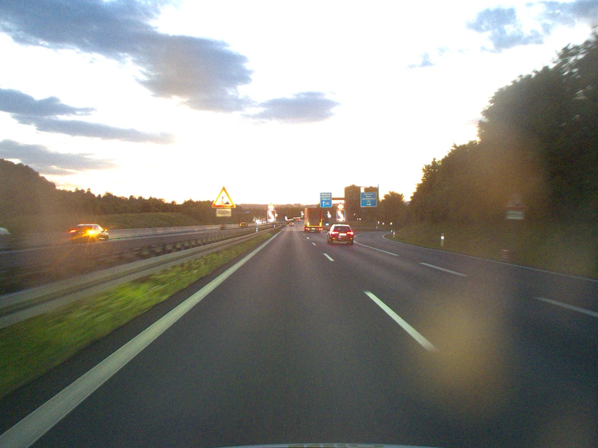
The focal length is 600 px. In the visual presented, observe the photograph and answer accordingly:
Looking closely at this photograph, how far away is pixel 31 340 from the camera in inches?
291

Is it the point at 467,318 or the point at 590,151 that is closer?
the point at 467,318

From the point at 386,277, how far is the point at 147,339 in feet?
34.3

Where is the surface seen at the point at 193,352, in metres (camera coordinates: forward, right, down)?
(7.07, -1.24, 1.44)

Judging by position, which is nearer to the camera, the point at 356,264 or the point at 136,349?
the point at 136,349

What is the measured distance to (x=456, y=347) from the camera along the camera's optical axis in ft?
24.8

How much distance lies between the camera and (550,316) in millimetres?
10178

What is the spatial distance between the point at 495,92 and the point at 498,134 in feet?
47.2

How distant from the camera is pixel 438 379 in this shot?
5991 mm

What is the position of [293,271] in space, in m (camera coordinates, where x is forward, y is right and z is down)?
(19.27, -0.18, 1.44)

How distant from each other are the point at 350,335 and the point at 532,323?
3.23 m

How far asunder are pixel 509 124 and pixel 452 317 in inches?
1738

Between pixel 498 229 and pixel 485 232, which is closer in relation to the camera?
pixel 498 229

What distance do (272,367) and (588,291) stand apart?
35.8ft

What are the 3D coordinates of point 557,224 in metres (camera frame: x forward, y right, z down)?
(33.53, 14.43, 0.04)

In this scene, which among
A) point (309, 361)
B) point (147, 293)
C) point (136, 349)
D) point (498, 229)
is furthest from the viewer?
point (498, 229)

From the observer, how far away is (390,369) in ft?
20.6

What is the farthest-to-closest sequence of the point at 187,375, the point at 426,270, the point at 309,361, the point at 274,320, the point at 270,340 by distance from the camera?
the point at 426,270, the point at 274,320, the point at 270,340, the point at 309,361, the point at 187,375

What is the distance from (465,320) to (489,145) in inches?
1511

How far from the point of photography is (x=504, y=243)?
1401 inches

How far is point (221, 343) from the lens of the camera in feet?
25.1

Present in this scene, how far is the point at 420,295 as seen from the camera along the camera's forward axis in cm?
1297

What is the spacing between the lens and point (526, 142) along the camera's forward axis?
139 feet
